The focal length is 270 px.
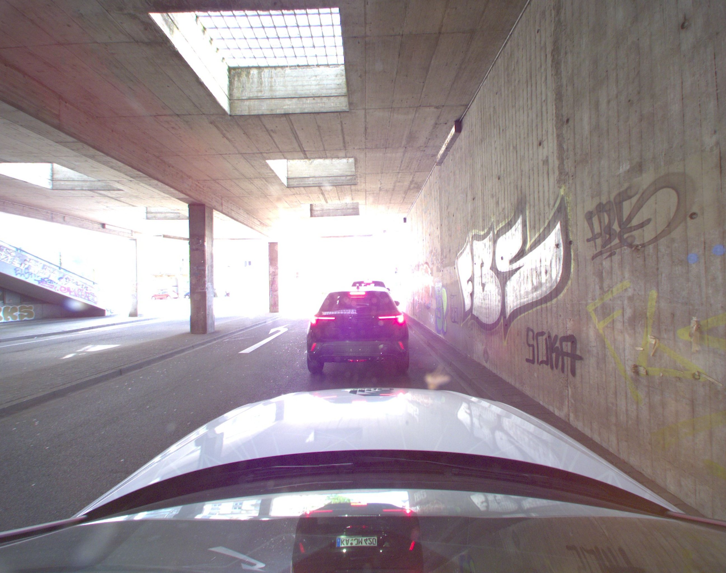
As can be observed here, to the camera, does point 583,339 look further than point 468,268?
No

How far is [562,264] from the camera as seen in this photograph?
2830 mm

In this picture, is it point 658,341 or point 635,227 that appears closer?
point 658,341

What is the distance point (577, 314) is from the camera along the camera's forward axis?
8.66 feet

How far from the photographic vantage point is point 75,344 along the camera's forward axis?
7888mm

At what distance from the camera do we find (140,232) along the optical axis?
15914mm

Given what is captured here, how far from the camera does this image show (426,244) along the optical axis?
9175 millimetres

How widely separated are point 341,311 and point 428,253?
5.25 meters

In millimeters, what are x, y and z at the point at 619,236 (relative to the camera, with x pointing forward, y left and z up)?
(2194, -2033, 386)

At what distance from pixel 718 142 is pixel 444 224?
5.49 metres

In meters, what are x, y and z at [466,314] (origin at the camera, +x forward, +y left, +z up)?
(5.64, -2.05, -0.62)

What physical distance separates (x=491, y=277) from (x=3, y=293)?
812 inches

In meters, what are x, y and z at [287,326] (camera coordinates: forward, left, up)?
(10.51, 3.11, -1.60)

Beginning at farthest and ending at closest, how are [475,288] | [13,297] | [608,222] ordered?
[13,297] → [475,288] → [608,222]

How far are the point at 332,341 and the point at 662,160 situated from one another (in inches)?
162

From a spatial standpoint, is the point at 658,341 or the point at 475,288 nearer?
the point at 658,341

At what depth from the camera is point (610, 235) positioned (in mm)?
2269

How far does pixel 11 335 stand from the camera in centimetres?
975

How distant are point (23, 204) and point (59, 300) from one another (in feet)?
19.3

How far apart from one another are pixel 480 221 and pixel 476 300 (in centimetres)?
144

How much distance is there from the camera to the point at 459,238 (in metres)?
5.92

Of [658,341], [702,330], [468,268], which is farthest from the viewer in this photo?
[468,268]

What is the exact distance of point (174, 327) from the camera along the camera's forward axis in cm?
1095
